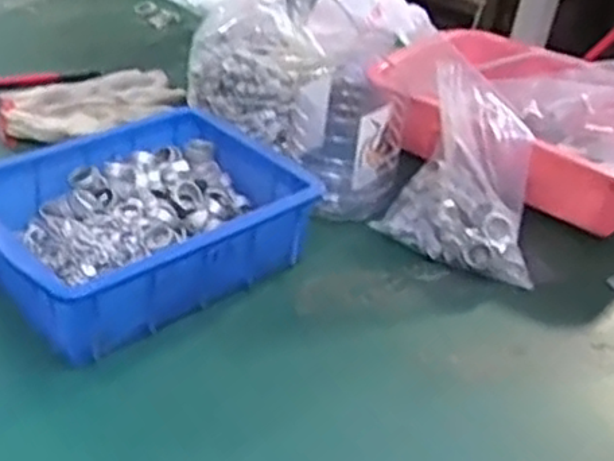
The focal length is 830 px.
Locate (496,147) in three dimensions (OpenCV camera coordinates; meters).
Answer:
(0.156, -0.069, 0.696)

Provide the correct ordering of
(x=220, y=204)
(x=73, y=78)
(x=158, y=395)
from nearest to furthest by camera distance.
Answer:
(x=158, y=395) → (x=220, y=204) → (x=73, y=78)

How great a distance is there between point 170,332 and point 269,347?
74 mm

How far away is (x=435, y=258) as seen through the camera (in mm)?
697

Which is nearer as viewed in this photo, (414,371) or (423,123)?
(414,371)

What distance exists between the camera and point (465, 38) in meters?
0.917

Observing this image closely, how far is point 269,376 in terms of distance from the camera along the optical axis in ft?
1.823

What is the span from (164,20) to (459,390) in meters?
0.668

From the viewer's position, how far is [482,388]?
590 millimetres

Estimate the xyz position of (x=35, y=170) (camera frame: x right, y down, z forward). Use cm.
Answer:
(-21.6, -4.8, 64.2)

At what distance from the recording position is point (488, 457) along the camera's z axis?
0.528m

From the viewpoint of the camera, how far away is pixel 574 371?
618 millimetres

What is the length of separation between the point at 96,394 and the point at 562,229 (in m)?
0.440

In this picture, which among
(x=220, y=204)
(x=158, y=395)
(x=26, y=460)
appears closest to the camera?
(x=26, y=460)

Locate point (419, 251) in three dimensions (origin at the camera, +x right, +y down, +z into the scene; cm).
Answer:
(9.4, 1.7, 70.3)

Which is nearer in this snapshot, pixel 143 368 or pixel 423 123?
pixel 143 368

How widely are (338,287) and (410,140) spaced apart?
21.2 cm

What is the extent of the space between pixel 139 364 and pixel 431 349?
20.9 centimetres

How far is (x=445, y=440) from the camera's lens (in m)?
0.540

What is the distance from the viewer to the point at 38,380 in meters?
0.536

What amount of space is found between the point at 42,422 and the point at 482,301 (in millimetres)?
348

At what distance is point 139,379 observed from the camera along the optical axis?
0.551m
